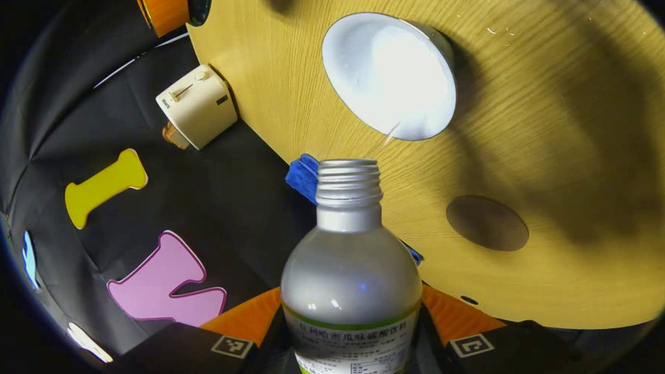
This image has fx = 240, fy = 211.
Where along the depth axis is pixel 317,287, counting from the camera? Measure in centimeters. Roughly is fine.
8 cm
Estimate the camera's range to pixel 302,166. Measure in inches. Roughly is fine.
18 in
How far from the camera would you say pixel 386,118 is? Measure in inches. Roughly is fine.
6 in
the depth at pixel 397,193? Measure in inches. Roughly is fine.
12 in
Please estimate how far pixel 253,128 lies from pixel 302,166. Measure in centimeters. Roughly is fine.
21 cm
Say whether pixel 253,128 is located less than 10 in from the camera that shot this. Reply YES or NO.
NO
